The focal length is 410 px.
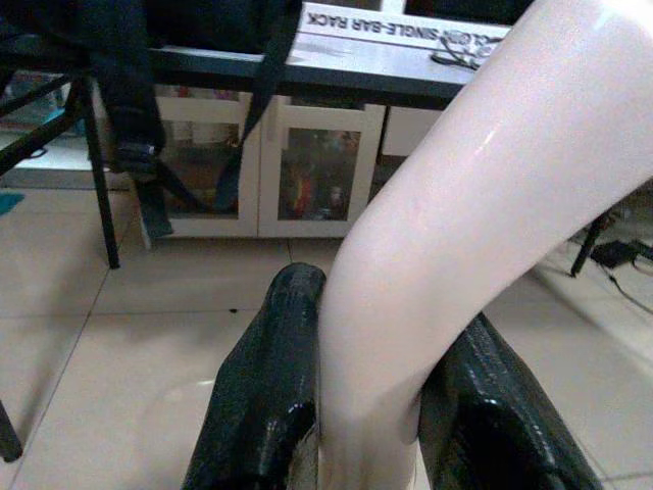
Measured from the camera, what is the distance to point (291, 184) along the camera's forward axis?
1.24m

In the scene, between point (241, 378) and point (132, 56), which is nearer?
point (241, 378)

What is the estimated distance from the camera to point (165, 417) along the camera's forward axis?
787mm

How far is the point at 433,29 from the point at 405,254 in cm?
79.5

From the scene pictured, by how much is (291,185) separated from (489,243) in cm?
120.6

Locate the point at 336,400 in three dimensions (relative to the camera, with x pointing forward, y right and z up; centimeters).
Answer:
(6.9, 0.3, -2.7)

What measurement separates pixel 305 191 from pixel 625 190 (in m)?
1.21

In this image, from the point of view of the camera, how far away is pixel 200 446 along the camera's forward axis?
2.22 inches

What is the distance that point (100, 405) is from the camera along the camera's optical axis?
79.4 centimetres

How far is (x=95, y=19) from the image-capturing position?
11.15 inches

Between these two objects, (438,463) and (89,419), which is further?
(89,419)

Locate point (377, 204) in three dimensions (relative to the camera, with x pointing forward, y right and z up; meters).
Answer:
(0.066, 0.009, 0.006)

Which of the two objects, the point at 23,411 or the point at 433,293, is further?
the point at 23,411

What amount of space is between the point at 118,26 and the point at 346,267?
31.0 centimetres

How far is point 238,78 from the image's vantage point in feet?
1.30

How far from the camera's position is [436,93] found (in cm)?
42.3

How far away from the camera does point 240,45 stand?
409mm

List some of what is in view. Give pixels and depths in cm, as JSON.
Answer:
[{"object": "white handle", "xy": [470, 225], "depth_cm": 5.8}]
